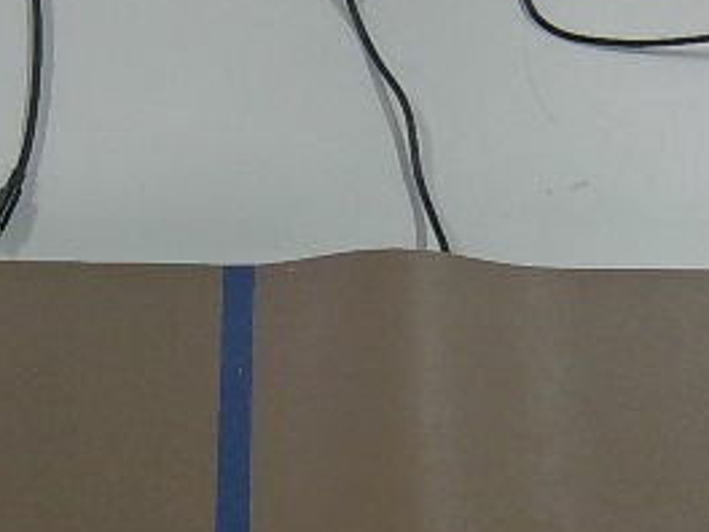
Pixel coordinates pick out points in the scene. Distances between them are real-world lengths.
Query: I'd like to know the distance between pixel (463,175) and pixel (436,517).
Result: about 22.2 cm
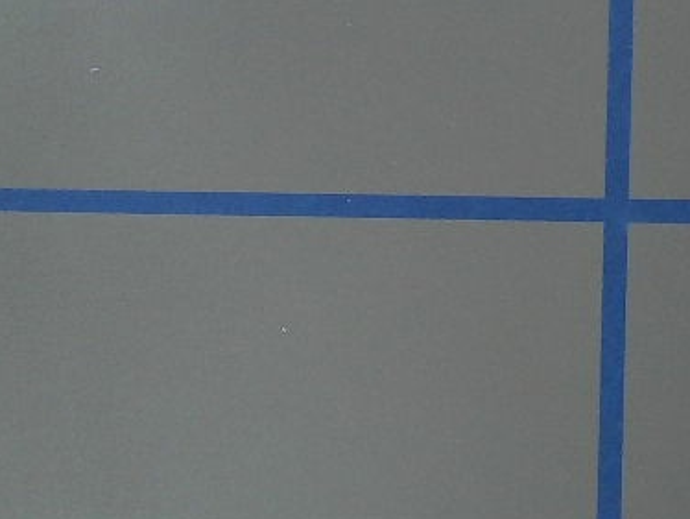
Query: I'd like to know the distance between pixel (170,399) and pixel (270,399).
Result: about 4.4 cm
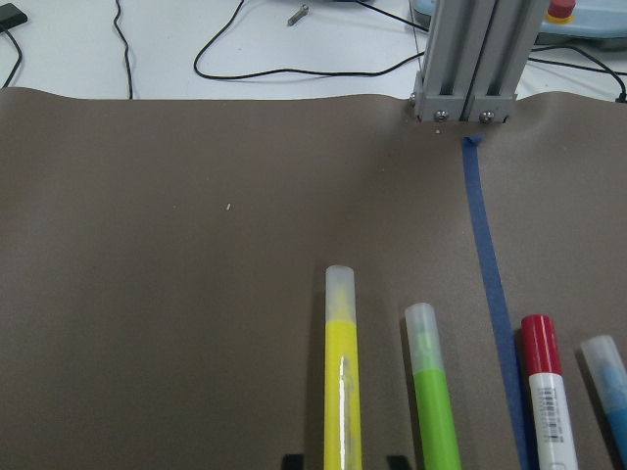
Query: I'd like to know the distance between pixel (243,162) and pixel (360,266).
Result: about 11.7 cm
